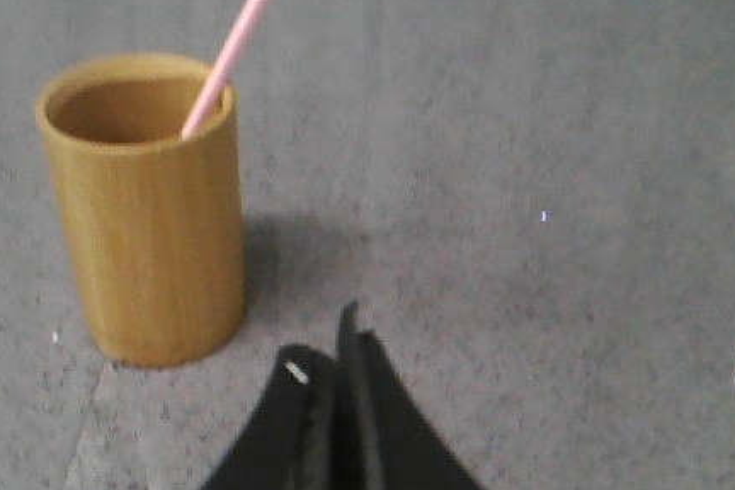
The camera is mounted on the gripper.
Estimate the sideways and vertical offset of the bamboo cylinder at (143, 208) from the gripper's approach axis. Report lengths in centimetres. Left: 7.4 cm; down: 6.0 cm
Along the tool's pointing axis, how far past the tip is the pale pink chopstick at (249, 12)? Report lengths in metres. Around 0.247 m
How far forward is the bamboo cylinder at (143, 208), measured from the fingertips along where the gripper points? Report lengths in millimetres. Around 214 mm
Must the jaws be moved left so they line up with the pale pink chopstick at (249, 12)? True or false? True
